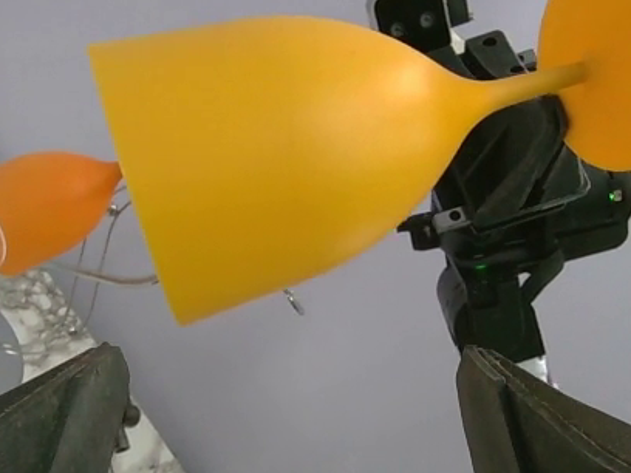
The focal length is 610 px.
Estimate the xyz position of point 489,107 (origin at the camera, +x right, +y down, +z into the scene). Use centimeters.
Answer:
(5.6, -4.1, 19.8)

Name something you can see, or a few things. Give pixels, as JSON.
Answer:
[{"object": "glass", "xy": [282, 139]}]

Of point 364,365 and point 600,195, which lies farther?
point 364,365

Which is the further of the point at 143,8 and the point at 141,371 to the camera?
the point at 141,371

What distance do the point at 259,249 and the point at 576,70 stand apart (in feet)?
0.444

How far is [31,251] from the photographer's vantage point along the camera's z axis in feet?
1.488

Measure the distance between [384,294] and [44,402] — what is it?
2.310 feet

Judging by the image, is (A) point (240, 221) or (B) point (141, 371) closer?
(A) point (240, 221)

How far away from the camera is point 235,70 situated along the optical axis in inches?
5.94

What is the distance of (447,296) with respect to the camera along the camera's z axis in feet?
1.445

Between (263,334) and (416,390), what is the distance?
8.75 inches

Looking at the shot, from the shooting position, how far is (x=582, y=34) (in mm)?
218

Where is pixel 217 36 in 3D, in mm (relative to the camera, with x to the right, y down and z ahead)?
(-25, -51, 159)

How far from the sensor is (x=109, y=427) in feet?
0.446

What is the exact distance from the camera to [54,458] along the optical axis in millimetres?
107

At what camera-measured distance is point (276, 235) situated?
157 millimetres

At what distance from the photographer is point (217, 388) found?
848 millimetres

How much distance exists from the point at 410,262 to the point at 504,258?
0.375 metres
